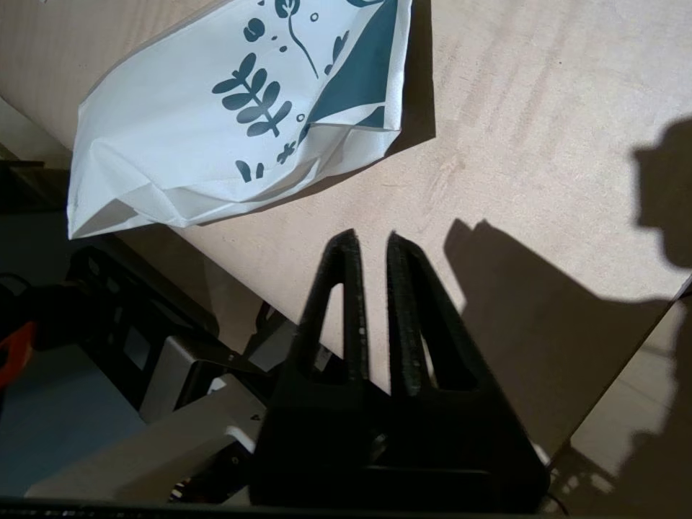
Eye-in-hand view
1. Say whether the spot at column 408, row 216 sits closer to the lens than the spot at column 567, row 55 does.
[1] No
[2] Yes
1
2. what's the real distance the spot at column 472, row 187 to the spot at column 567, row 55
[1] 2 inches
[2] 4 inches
1
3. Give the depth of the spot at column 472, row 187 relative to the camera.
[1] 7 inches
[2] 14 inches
1
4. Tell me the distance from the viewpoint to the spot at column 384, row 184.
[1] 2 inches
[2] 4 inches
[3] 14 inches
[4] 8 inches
4
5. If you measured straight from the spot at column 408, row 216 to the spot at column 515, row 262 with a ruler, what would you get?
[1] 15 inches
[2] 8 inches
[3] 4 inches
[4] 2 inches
4
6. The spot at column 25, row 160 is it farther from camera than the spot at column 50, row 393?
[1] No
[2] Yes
2
